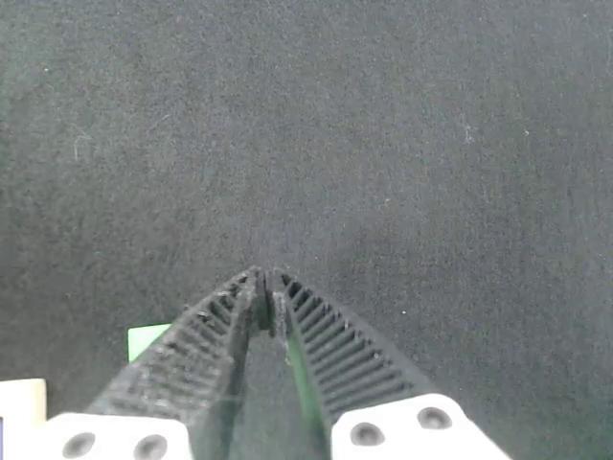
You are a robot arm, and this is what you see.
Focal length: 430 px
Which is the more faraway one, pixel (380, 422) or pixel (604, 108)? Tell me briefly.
Comparing pixel (380, 422) with pixel (604, 108), the object at greater depth is pixel (604, 108).
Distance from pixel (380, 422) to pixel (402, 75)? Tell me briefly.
The Euclidean distance from pixel (402, 75) to pixel (380, 422) measures 15.8 cm.
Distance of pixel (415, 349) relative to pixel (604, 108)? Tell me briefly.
From pixel (604, 108) to pixel (415, 349) it is 14.2 cm.
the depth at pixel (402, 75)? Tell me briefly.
Along the camera's viewing axis, pixel (402, 75) is 19.4 cm out.
